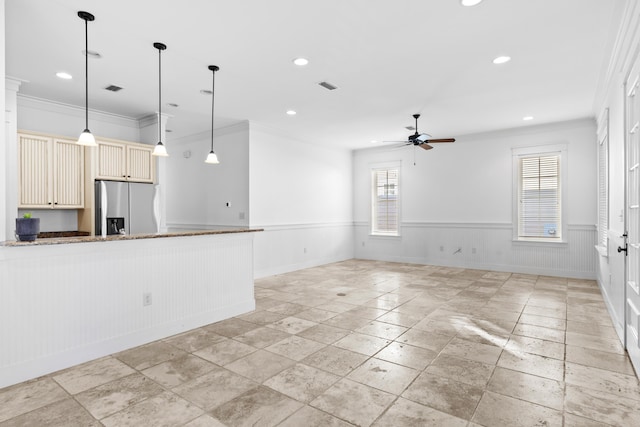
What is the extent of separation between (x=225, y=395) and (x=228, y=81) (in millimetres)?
3587

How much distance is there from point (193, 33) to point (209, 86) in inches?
56.2

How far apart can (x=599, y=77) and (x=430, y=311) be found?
352cm

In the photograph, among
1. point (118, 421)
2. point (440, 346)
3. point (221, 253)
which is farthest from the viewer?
point (221, 253)

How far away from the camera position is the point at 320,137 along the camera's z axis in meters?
7.72

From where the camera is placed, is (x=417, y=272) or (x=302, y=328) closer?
(x=302, y=328)

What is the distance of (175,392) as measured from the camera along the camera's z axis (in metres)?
2.47

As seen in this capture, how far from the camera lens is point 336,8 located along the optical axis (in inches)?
112

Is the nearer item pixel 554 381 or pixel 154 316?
pixel 554 381

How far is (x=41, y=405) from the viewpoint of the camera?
2309 millimetres

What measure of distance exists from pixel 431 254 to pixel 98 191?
21.7ft

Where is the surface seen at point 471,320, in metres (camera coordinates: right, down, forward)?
(1.73, 1.22, 4.06)

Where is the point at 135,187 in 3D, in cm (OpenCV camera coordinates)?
(-285, -40, 548)

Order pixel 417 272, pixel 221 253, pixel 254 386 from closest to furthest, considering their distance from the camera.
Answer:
1. pixel 254 386
2. pixel 221 253
3. pixel 417 272

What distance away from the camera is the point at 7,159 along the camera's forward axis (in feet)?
14.1

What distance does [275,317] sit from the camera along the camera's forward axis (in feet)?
13.8

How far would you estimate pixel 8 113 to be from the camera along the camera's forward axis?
4.29m

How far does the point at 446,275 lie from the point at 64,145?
659cm

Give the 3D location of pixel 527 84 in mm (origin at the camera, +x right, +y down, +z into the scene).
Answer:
(2663, -1656, 4555)

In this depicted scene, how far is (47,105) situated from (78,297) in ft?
12.0

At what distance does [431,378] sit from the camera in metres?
2.66

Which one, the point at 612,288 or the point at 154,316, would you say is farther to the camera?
the point at 612,288

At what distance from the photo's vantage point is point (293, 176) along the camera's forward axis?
743cm
